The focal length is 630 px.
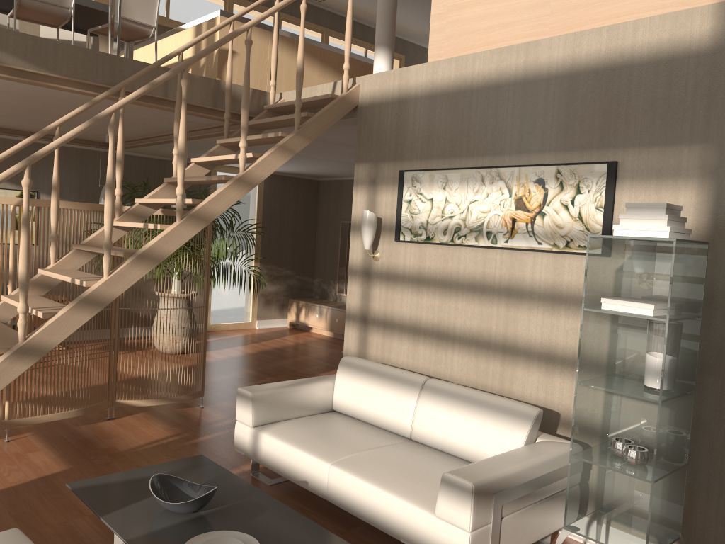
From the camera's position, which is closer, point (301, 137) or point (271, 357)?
point (301, 137)

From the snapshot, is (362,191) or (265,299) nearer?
(362,191)

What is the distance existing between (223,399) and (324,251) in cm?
483

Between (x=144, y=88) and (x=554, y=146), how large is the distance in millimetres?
2329

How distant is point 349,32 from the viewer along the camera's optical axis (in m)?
4.54

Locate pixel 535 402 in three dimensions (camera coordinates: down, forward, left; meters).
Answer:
(0.74, 3.55, -0.98)

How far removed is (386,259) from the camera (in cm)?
443

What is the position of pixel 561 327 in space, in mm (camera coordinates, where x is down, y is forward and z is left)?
(304, 3439, -1092)

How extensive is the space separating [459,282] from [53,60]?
3.06 metres

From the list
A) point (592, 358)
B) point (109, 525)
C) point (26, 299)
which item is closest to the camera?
point (109, 525)

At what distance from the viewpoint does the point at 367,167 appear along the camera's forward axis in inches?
180

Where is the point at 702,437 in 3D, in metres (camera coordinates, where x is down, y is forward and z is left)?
(0.77, 2.91, -1.58)

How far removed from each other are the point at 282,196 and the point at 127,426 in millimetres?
5583

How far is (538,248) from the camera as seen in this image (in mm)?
3530

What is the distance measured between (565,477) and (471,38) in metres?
2.77

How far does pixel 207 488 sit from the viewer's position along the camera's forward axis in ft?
9.14

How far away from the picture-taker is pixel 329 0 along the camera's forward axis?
9.68 meters

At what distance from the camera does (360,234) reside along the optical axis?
4.62 meters

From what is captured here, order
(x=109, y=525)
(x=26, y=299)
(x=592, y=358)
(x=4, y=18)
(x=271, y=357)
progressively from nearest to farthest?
(x=109, y=525) → (x=592, y=358) → (x=26, y=299) → (x=4, y=18) → (x=271, y=357)

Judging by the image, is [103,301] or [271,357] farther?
[271,357]

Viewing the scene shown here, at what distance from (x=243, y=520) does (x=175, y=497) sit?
1.15 feet

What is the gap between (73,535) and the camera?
305 cm

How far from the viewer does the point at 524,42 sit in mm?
3844
